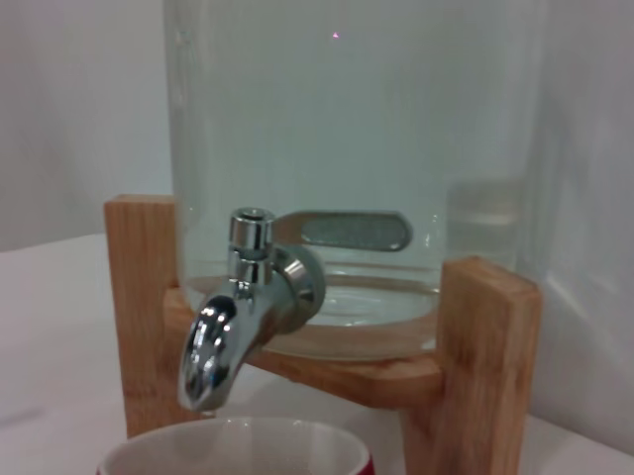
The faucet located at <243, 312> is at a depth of 18.2 cm.
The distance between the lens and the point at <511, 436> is 20.2 cm.
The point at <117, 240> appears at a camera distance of 27.3 cm.
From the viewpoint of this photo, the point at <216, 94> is 20.5 cm away.
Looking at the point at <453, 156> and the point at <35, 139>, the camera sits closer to the point at <453, 156>.
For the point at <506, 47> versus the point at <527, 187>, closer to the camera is the point at <506, 47>.
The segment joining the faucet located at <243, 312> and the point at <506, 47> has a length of 15.5 cm.
